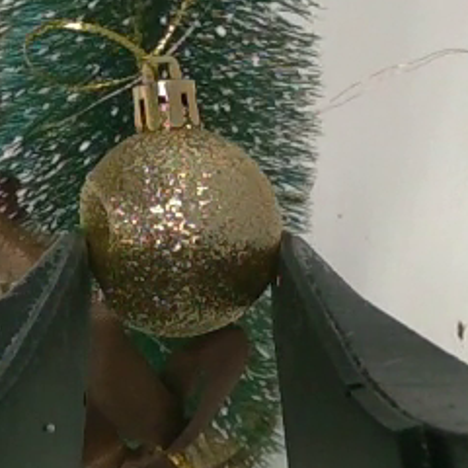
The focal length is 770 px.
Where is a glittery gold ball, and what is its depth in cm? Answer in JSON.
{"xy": [178, 207], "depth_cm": 12.6}
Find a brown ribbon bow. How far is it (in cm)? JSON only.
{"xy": [139, 429], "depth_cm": 21.5}
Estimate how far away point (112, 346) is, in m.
0.206
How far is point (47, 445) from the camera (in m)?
0.090
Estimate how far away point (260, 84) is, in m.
0.186
